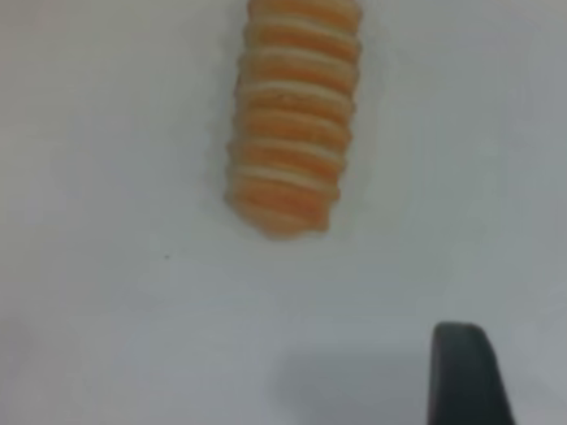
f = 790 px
What's the camera depth reading for the point at (301,382)? In inches, please. Return JSON.
Answer:
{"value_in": 16.0}
In the actual world, the point at (277,102) is how far from the point at (518,289)? In inches, please. Return JSON.
Answer:
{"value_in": 6.5}
In this picture, how far from the camera is the point at (316,203)? In inches, please. Return JSON.
Answer:
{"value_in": 15.3}
How far does the point at (301,382) sit from the point at (89,21)? In inches, please. Return JSON.
Answer:
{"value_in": 8.9}
dist the point at (111,50) to the point at (55,359)? In inches, please. Return JSON.
Answer:
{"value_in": 6.6}
how about the point at (518,289), is it farther than 10 inches from the camera
Return JSON.
Answer:
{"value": true}
What depth does the camera see the point at (277,102) at? In inches, please. Return JSON.
Answer:
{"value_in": 15.4}
